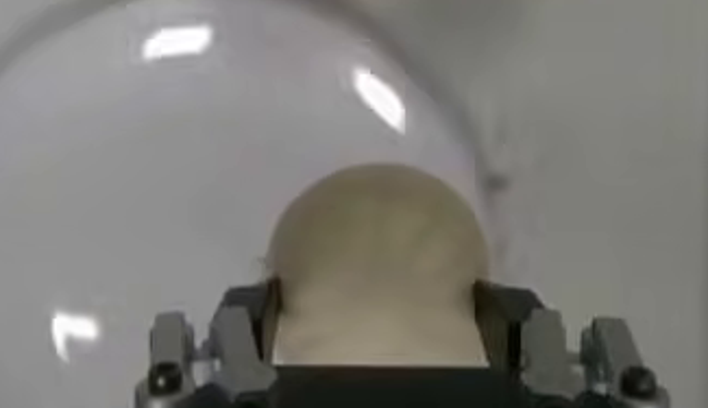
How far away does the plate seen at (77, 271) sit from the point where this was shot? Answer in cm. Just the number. 39
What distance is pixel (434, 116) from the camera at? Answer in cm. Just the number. 42
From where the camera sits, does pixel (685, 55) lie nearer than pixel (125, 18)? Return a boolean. false
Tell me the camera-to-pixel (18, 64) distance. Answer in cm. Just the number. 37
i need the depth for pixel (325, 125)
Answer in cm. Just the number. 41
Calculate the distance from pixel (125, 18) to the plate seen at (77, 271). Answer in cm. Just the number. 14
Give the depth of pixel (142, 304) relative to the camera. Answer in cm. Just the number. 40
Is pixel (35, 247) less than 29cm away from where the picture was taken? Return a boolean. false
